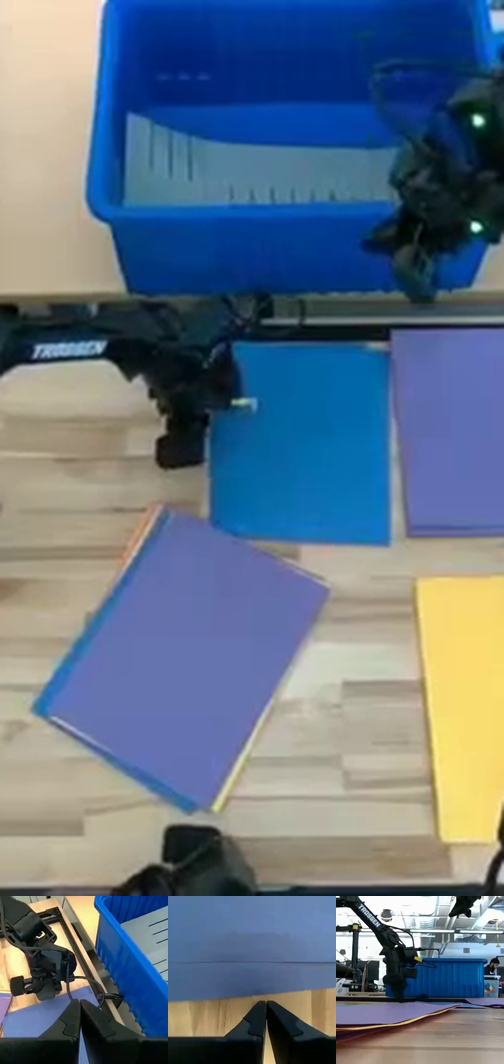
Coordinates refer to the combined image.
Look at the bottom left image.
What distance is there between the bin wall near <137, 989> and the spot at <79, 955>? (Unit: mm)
They're about 281 mm apart.

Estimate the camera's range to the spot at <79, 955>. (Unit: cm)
Maybe 58.0 cm.

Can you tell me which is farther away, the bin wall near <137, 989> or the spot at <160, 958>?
My answer is the spot at <160, 958>.

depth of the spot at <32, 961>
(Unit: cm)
About 34.8 cm.

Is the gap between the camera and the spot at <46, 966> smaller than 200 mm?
No.

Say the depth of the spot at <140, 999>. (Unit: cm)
Looks like 37.3 cm.

